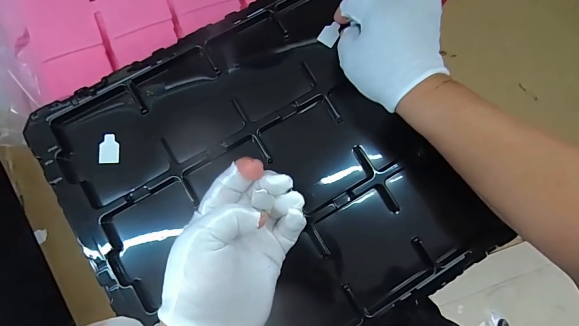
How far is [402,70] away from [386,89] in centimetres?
2.0

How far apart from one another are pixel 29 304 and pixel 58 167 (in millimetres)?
193

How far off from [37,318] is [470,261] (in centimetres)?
46.7

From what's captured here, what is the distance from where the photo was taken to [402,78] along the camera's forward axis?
0.263 metres

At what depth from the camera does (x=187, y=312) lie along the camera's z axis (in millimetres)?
191

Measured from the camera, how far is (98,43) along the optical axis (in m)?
0.359

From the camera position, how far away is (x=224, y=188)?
24.5 cm

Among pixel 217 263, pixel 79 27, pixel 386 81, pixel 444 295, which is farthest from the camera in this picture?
pixel 444 295

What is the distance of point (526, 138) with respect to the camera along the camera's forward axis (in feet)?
0.800

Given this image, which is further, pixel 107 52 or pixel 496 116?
pixel 107 52

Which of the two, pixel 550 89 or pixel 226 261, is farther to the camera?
pixel 550 89

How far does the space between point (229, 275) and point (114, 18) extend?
321mm

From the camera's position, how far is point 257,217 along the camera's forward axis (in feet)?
0.736

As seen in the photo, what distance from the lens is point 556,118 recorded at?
0.466 meters

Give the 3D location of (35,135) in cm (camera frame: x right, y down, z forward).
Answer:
(-23.2, -2.5, 29.8)

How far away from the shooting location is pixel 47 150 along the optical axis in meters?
0.296

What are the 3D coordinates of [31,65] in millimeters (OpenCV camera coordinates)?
(-282, -106, 357)

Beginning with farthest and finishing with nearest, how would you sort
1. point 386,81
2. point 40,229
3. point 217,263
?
1. point 40,229
2. point 386,81
3. point 217,263

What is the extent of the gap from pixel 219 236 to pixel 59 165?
19.5 centimetres

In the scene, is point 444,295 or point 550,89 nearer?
point 550,89

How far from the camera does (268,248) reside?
253 millimetres

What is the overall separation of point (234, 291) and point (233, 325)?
2.2cm

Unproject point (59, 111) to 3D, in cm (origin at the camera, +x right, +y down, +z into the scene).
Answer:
(-21.5, -4.8, 30.5)
